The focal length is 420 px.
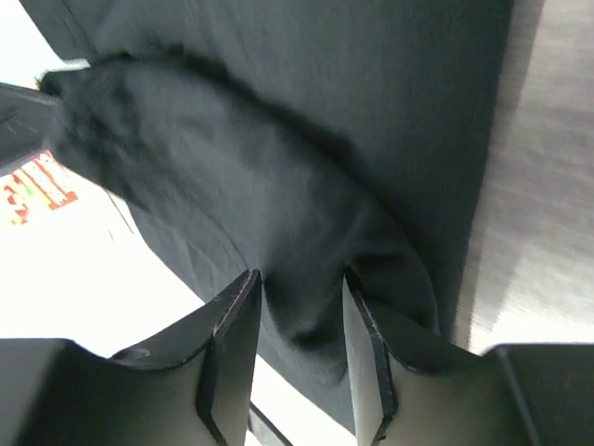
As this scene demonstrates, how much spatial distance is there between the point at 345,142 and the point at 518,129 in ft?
0.17

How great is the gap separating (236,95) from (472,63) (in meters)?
0.09

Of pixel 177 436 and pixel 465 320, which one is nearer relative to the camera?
pixel 177 436

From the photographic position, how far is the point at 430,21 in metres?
0.09

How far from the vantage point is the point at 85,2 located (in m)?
0.21

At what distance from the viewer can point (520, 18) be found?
0.08 meters

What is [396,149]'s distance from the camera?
0.12 m

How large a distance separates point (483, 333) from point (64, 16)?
0.26 meters

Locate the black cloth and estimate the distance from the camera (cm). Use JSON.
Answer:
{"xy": [319, 88], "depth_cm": 12.5}

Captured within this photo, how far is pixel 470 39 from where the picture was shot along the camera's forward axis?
8.8 centimetres

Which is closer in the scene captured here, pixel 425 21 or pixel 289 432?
pixel 425 21

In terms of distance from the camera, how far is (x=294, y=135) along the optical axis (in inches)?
5.52

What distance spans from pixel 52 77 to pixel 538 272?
0.849ft

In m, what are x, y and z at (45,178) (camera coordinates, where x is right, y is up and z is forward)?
(-0.387, 0.068, 0.643)

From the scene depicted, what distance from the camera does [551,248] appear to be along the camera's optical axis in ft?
0.33

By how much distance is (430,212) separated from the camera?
4.78 inches

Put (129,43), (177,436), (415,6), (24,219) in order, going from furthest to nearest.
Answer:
(24,219), (129,43), (415,6), (177,436)

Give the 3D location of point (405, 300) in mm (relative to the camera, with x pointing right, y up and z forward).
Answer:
(35, -25, 135)
